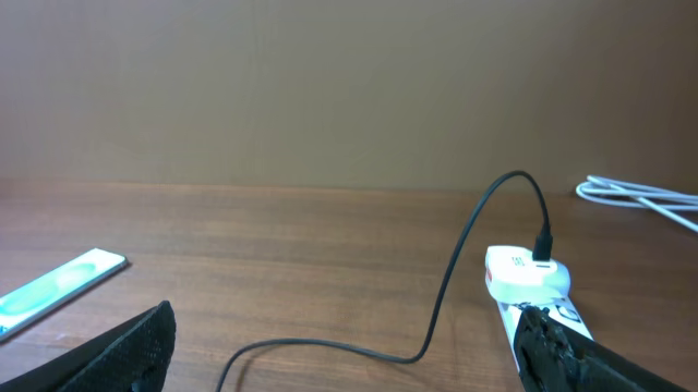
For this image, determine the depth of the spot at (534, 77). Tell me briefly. About 52.4 cm.
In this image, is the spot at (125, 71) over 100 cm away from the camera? no
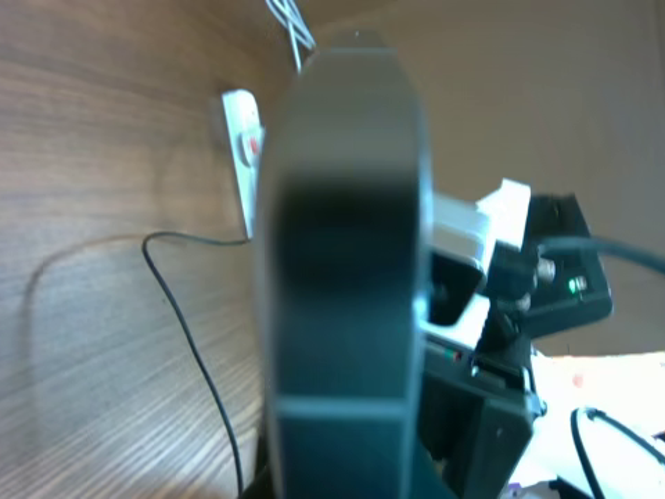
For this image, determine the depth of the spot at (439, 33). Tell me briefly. About 87.4 cm.
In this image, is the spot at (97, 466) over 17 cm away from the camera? yes
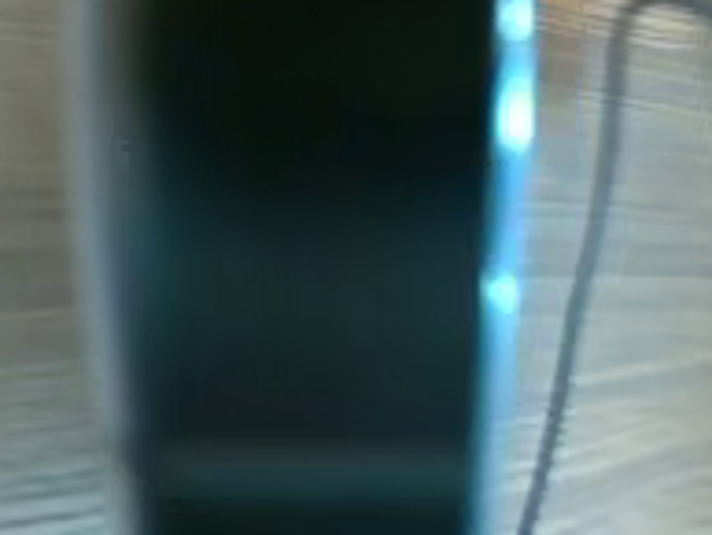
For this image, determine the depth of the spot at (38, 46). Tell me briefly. About 26.0 cm.
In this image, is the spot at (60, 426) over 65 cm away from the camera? no
